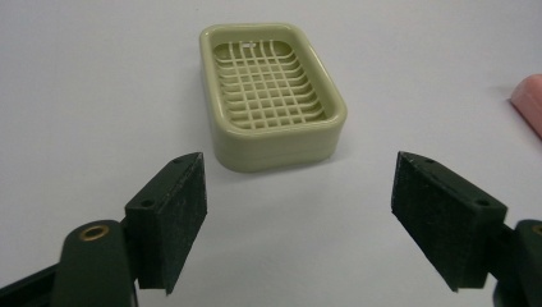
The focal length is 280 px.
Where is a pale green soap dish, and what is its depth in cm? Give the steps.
Location: (278, 108)
Edge pixels: (209, 101), (334, 85)
Apparent size = sqrt((334 - 209)^2 + (101 - 85)^2) = 126 px
Real size ≈ 8.5 cm
Depth = focal length * real size / apparent size = 280 * 8.5 / 126 = 18.9 cm
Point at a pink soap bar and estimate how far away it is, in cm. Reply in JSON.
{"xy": [526, 99], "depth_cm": 23.0}
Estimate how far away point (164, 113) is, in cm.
20.2
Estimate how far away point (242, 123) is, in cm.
17.8
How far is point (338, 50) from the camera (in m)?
0.27
